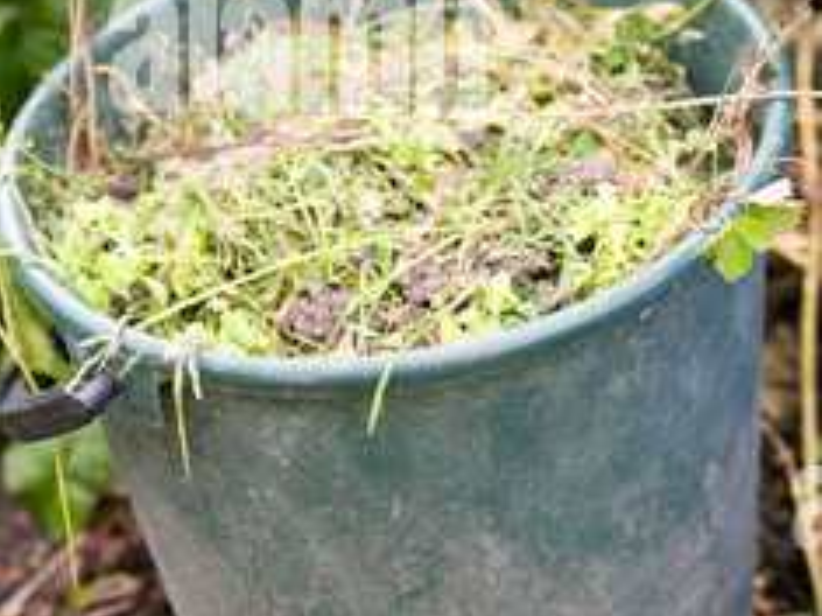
Q: How far off is the green plastic bucket located at 466,477 from the pile of weeds located at 404,173? Answer in cm. Round it. Answer in JSON.
A: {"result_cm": 17}
Q: Work out how far the bucket rim located at 407,362 is from the bucket handle located at 50,404. Answer in cm. Round it. Answer in JSON.
A: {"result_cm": 18}
Q: Work out how far the surface at 19,64 is from the surface at 71,281. Answer in cm. Round it. Answer in JSON.
A: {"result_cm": 42}
Q: Tell me how far into the scene the surface at 547,176 sits, measured from the camera. Answer in cm. Round it. Answer in JSON.
A: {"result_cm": 116}
Q: Say the depth of the pile of weeds. Answer in cm. Round it. Answer in JSON.
A: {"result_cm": 116}
